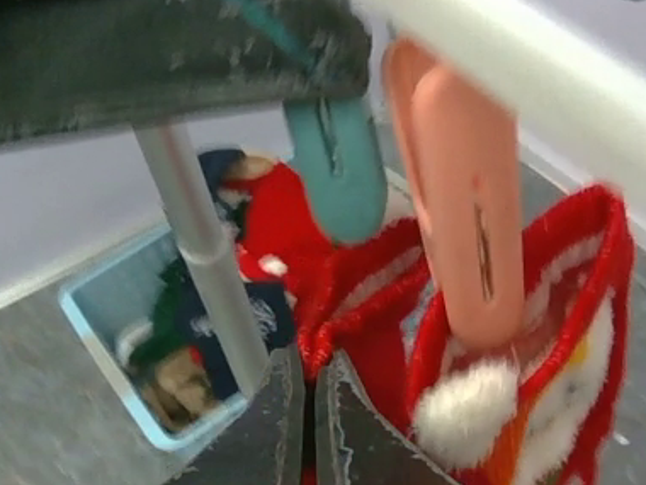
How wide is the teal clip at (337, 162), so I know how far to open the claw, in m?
0.015 m
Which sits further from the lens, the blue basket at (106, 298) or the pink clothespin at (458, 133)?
The blue basket
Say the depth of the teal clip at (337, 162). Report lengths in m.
0.136 m
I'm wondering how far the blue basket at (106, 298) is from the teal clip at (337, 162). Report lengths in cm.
55.3 cm
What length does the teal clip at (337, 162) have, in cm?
2.8 cm
